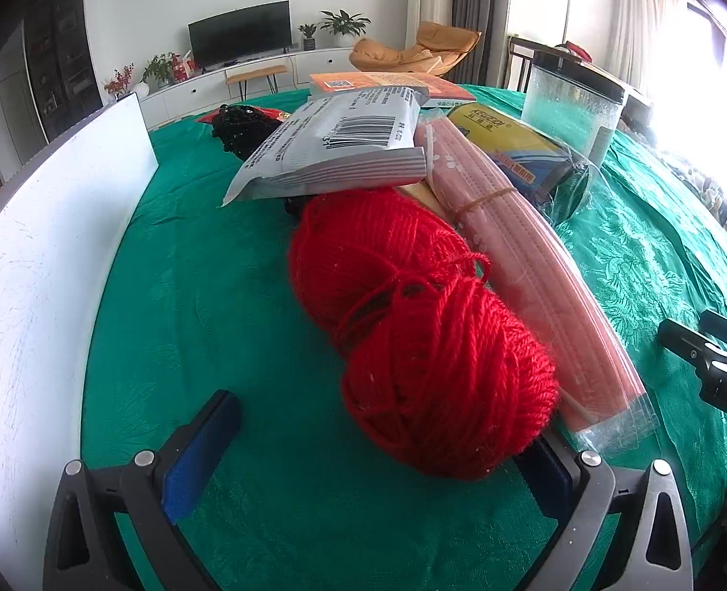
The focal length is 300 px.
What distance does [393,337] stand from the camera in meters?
0.071

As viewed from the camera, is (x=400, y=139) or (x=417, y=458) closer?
(x=417, y=458)

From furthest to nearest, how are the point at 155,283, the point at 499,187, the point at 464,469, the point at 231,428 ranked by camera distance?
the point at 155,283 → the point at 499,187 → the point at 231,428 → the point at 464,469

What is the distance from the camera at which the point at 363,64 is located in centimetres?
148.0

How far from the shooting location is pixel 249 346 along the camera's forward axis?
12.4 cm

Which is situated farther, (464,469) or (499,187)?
(499,187)

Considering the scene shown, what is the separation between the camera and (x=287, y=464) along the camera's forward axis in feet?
0.307

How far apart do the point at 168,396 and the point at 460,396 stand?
120mm

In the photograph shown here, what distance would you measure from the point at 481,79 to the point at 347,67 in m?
1.134

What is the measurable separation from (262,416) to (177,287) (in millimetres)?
93

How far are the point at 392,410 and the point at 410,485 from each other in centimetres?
4.6

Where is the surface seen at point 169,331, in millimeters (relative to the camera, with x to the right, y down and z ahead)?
(-98, 17, 128)

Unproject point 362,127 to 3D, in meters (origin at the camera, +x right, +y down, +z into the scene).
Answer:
(-0.001, -0.067, 0.106)

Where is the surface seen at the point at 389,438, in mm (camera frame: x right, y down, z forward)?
(7, 36, 70)

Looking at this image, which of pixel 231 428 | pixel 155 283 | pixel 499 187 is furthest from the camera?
pixel 155 283

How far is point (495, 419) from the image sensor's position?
58 millimetres

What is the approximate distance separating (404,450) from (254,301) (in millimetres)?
102

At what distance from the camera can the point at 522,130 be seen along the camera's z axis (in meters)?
0.162

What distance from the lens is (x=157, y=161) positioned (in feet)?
0.876

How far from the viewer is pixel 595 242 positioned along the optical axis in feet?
0.566

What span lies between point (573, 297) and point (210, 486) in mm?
153

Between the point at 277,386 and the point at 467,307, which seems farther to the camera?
the point at 277,386

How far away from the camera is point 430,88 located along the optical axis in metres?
0.327
